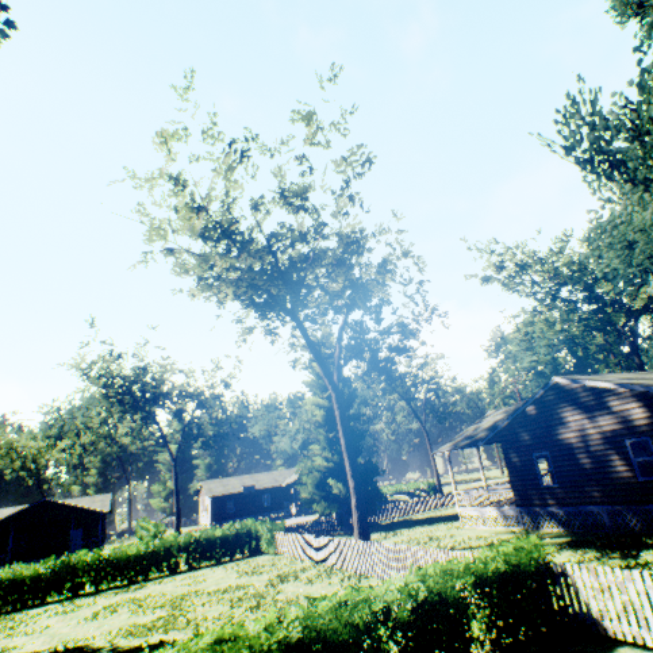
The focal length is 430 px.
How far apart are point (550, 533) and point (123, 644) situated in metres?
17.5

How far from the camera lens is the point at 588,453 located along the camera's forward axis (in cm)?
1822

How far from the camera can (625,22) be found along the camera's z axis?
761 inches

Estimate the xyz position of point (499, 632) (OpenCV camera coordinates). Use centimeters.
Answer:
(343, 599, 836)

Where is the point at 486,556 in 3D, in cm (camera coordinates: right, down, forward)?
(368, 523, 969)

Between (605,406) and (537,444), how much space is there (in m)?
4.29

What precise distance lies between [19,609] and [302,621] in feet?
86.7

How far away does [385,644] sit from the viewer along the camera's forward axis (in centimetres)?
806

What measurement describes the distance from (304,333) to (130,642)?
14649 millimetres

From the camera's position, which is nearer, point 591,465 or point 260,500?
point 591,465

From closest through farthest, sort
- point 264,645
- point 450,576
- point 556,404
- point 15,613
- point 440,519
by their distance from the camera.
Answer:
point 264,645 → point 450,576 → point 556,404 → point 15,613 → point 440,519

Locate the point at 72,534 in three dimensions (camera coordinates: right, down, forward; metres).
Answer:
(-25.84, 21.45, 48.18)

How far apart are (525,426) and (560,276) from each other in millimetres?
21873

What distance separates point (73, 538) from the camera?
5226 cm

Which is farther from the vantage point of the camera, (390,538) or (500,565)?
(390,538)

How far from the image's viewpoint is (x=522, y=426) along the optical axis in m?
21.6

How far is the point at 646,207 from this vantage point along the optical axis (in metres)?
21.0

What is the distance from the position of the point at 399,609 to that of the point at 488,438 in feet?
56.3

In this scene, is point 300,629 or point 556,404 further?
point 556,404

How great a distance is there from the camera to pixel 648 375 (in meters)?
20.0

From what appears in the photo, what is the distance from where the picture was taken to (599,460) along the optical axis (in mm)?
17754

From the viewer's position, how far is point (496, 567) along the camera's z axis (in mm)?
8807

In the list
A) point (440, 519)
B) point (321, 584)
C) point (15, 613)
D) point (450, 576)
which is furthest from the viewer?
point (440, 519)
